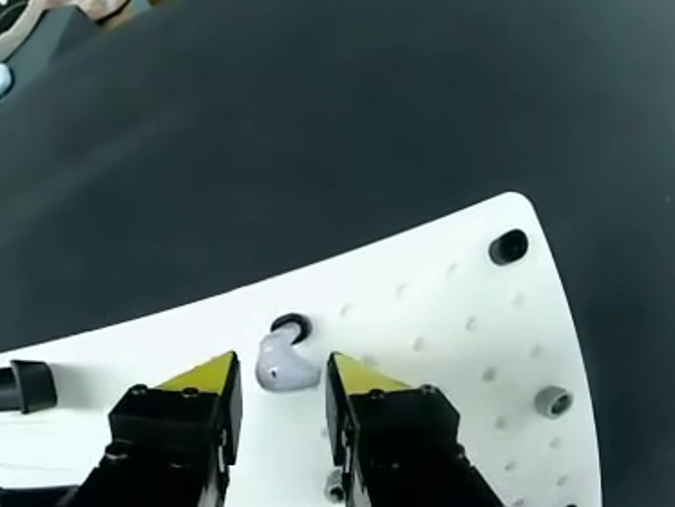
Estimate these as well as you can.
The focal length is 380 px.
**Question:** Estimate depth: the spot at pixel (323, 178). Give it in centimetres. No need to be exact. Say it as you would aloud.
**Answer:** fifteen centimetres

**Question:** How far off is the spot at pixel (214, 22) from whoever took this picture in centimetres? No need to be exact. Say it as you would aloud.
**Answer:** seventeen centimetres

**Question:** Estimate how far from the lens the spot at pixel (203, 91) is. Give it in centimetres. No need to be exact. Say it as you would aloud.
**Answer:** sixteen centimetres

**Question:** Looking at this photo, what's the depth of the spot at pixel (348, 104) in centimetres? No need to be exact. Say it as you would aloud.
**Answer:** fifteen centimetres

